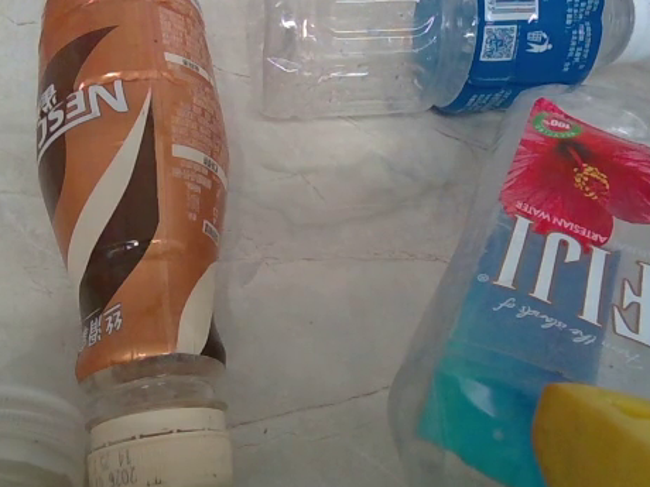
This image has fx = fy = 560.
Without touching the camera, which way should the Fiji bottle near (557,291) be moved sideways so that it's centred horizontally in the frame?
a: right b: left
b
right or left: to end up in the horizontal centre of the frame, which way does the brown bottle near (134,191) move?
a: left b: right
b
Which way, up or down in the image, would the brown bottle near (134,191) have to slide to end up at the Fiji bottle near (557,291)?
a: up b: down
b
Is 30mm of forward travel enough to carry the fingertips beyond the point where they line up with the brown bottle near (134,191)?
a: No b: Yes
a
